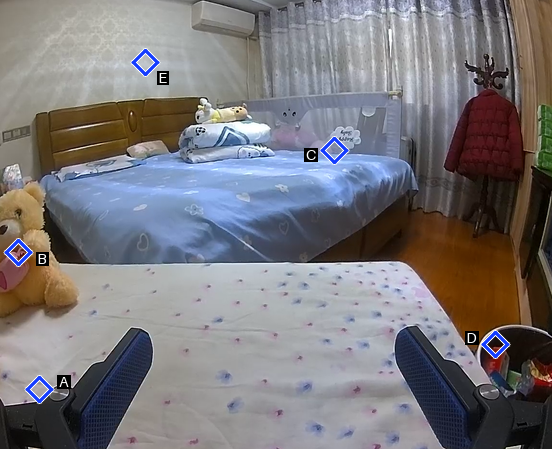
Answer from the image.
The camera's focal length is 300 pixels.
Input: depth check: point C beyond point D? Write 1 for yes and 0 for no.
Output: 1
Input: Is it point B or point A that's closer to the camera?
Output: Point A is closer to the camera.
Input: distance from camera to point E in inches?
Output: That's 90.4 inches.
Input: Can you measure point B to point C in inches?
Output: Around 83.3 inches.
